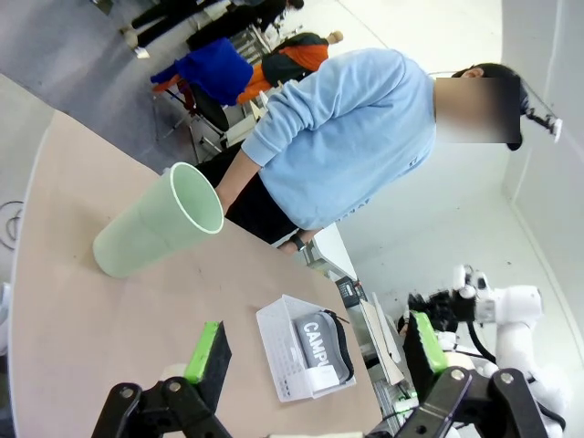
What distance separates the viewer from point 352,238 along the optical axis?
4.035 m

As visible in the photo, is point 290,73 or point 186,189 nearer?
point 186,189

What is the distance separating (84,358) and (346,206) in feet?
2.561

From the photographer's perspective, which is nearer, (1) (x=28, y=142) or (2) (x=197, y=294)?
(1) (x=28, y=142)

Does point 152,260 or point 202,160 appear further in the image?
point 202,160

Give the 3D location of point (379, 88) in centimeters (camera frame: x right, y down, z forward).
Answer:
(19.3, -35.5, 72.5)

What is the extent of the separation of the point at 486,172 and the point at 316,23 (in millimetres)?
2868

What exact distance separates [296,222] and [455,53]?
3.089 m

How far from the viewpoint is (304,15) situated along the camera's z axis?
390.3cm

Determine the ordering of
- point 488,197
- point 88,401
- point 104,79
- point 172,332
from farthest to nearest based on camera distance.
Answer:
1. point 488,197
2. point 104,79
3. point 172,332
4. point 88,401

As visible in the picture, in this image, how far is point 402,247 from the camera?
3818mm

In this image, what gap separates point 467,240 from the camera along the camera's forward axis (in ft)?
11.374

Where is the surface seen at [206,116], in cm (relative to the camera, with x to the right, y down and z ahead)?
(-66.0, -85.3, 219.5)

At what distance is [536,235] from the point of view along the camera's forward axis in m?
3.029

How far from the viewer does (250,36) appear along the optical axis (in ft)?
13.293

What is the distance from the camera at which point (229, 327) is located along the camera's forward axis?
1.836 ft

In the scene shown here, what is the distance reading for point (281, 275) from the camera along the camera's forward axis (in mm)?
879

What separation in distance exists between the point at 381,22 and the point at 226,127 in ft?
7.842

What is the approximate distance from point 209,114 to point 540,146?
113.89 inches

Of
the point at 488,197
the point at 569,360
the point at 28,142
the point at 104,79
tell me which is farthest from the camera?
the point at 488,197

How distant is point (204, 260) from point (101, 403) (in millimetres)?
342

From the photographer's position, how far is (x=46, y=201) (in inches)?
12.39

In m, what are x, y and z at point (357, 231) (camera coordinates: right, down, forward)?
(0.712, -0.050, 3.964)
